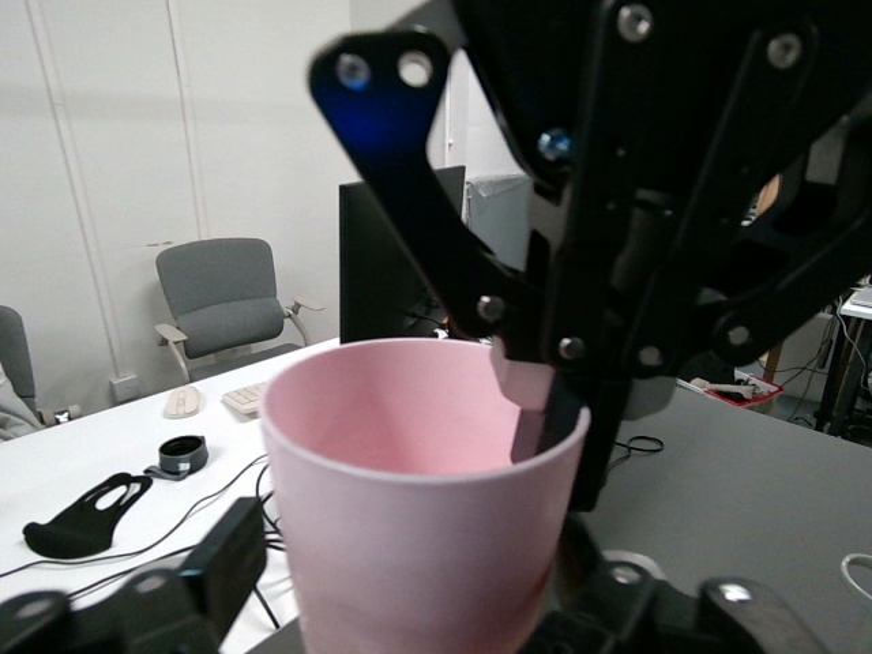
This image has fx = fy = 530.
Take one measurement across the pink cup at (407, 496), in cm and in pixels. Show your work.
Physical span: about 5.7 cm
Edge pixels: (277, 496), (567, 496)
Span in the image = 567 - 277 = 290 px
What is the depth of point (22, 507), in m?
0.779
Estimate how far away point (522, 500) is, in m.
0.096
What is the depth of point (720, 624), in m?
0.091
